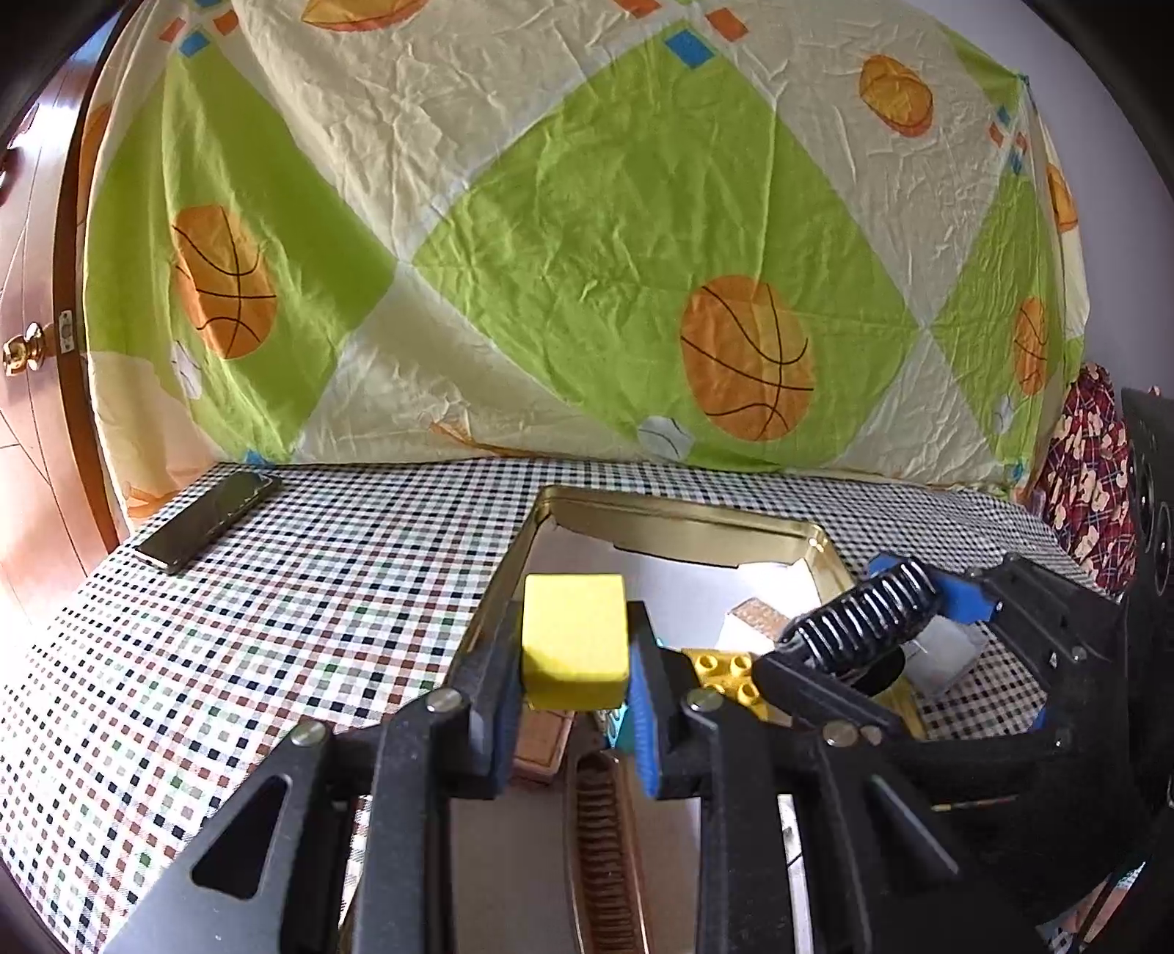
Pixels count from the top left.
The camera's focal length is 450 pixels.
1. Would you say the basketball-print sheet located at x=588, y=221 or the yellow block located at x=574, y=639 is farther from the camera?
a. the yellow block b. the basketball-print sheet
b
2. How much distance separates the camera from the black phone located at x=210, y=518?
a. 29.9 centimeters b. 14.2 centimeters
a
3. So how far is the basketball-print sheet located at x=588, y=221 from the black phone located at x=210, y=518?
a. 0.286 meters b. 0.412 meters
b
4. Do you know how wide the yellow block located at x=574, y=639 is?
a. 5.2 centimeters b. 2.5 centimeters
b
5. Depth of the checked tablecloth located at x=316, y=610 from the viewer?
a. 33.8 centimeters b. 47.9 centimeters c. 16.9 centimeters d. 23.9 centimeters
d
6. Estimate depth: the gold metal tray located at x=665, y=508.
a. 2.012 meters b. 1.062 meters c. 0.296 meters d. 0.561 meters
c
